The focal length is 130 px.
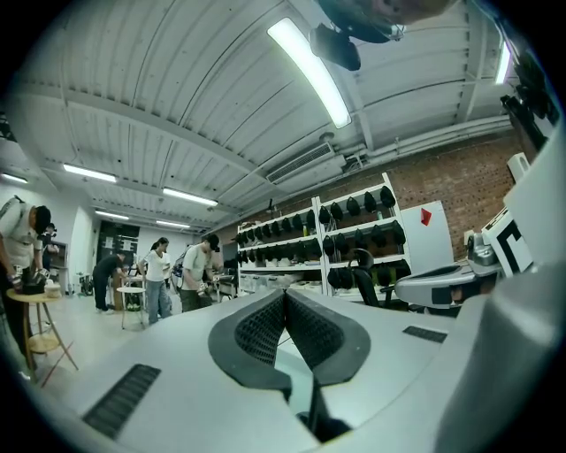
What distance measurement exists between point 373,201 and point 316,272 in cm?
164.6

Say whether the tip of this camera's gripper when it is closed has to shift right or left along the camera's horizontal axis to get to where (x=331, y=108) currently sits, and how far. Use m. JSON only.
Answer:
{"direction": "right", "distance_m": 0.498}

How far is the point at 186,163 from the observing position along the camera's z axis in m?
2.150

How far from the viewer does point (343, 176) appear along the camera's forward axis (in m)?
2.462

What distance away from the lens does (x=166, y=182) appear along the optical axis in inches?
100.71

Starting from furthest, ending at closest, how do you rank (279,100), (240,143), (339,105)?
(240,143) > (279,100) > (339,105)

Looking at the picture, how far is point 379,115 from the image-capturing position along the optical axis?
1.430 metres

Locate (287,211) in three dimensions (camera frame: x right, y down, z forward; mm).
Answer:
(96, -331, 3349)

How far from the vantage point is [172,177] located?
2.442 meters

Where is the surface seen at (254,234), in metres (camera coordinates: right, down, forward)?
(-0.642, 0.214, 2.844)

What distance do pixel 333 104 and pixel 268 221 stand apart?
2115 millimetres

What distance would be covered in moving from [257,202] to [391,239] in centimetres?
358.7

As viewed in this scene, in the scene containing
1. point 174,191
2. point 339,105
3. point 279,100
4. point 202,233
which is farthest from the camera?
point 202,233

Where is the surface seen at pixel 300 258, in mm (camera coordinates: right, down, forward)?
(278, 582, 2255)

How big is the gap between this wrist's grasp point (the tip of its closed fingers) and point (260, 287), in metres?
2.629

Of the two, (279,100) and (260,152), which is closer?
(279,100)

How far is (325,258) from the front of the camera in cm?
183.1

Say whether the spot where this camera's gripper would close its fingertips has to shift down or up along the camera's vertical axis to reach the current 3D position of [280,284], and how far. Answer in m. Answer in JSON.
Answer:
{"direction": "down", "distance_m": 0.954}

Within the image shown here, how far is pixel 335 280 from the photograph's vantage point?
1.662 m

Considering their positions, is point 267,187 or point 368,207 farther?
point 267,187

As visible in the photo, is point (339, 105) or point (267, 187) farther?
point (267, 187)

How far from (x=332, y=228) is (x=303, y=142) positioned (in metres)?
1.594

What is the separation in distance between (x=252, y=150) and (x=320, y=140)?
120.9cm

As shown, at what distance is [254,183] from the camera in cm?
318.0

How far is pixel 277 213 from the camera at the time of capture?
291.9 centimetres

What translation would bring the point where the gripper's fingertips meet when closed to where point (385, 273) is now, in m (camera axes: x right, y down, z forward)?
(1.174, 0.519, 1.191)

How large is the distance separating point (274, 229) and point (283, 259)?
0.566 meters
